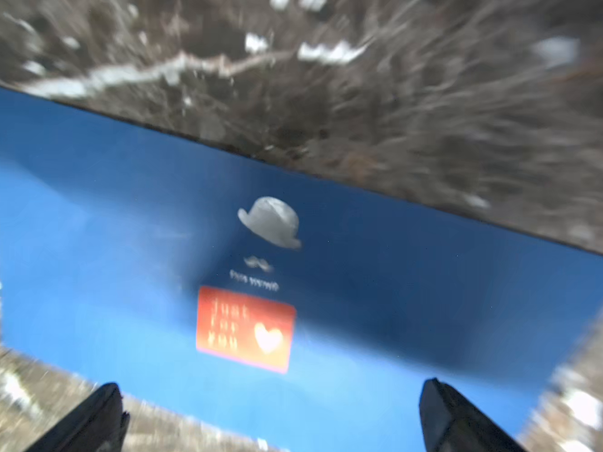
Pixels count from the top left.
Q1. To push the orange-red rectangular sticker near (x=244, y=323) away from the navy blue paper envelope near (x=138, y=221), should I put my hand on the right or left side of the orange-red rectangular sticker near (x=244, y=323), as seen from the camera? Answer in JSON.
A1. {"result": "left"}

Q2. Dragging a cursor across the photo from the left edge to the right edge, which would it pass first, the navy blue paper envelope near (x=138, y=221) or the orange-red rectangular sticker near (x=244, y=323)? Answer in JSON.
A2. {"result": "the navy blue paper envelope"}

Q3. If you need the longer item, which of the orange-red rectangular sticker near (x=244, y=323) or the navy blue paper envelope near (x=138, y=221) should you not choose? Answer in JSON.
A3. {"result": "the orange-red rectangular sticker"}

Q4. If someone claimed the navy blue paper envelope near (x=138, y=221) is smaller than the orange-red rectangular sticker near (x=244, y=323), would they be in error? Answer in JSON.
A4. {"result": "yes"}

